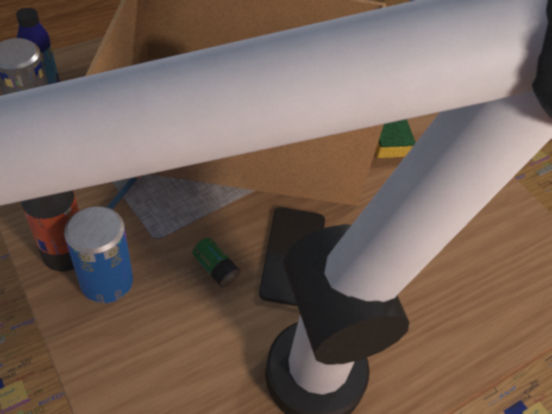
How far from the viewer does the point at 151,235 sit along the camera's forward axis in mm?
850

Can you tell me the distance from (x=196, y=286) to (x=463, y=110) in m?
0.483

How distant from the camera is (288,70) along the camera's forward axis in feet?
1.198

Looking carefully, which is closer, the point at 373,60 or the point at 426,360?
the point at 373,60

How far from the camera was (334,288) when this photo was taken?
21.62 inches

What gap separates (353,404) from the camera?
2.290 ft

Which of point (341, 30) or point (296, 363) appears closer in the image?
point (341, 30)

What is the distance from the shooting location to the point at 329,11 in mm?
956

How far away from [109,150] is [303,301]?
25.9 cm

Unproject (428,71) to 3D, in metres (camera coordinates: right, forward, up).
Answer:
(0.088, 0.360, 0.079)

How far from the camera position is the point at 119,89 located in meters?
0.378

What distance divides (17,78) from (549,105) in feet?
2.419

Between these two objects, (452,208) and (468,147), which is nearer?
(468,147)

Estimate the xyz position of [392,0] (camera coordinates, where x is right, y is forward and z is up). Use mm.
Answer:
(480, 2575, 855)

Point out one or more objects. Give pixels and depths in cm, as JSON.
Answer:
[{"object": "can", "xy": [99, 254], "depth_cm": 69.1}]

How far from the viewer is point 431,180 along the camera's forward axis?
1.472ft

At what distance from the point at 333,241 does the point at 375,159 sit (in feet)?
1.403

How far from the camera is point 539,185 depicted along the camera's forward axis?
2013 millimetres
